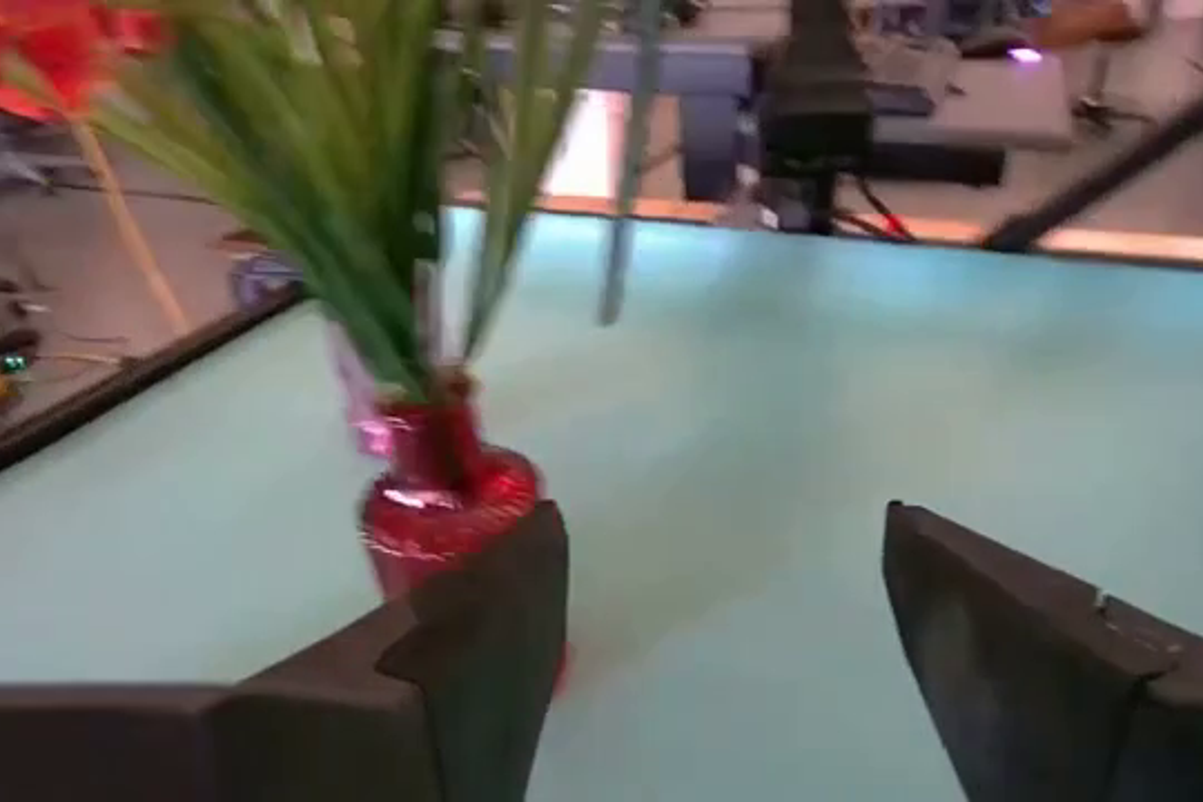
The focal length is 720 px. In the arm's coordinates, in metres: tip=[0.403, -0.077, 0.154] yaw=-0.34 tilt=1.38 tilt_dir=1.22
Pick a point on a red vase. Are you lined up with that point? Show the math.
Red vase: at (453, 493)
Where the gripper would land if it went straight down: below the image
Gap right in the image ≈ -0.074 m
Gap up in the image ≈ 0.094 m
Image right, in the arm's axes = (cos(yaw), sin(yaw)) = (cos(-0.34), sin(-0.34)) = (0.943, -0.333)
Image up, in the arm's axes = (-sin(yaw), cos(yaw)) = (0.333, 0.943)
Move = gap right * image right + gap up * image up = -0.074 * (0.943, -0.333) + 0.094 * (0.333, 0.943) = (-0.038, 0.113) m
New position = tip + move = (0.403, -0.077) + (-0.038, 0.113) = (0.365, 0.036) m
Length of the move = sqrt((-0.038)^2 + 0.113^2) = 0.119 m
Lined up (within 0.02 m)? 0.119 >= 0.02, so no
